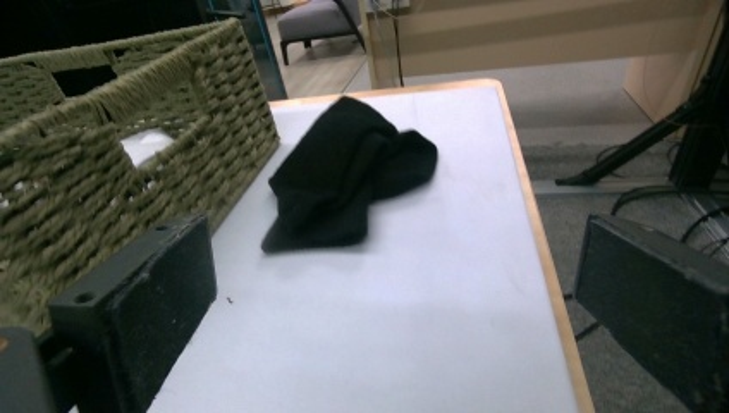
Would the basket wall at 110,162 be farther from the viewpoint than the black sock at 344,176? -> no
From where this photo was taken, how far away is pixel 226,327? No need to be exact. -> 21 cm
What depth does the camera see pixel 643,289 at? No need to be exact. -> 7 cm
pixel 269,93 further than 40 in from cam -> yes
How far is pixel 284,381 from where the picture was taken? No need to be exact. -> 17 cm
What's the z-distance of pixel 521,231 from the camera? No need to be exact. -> 23 cm
